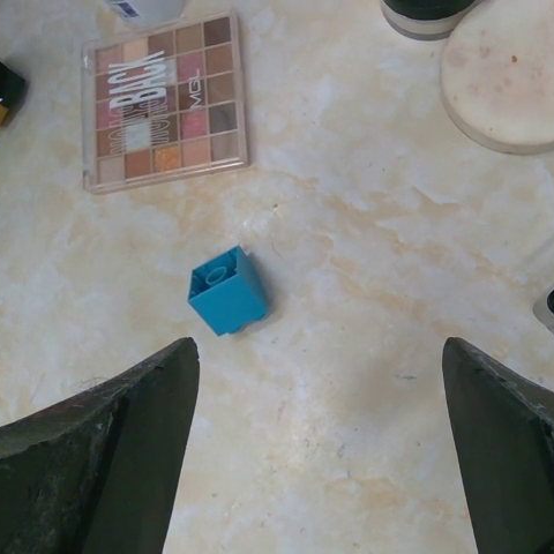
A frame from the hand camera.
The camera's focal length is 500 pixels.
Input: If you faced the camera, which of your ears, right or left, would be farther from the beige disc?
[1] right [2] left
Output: 1
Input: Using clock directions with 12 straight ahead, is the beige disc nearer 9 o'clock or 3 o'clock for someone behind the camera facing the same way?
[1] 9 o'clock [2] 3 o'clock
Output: 2
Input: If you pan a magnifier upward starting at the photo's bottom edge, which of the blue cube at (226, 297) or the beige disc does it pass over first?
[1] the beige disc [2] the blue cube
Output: 2
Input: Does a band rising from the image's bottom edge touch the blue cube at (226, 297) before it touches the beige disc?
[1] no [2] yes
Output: 2
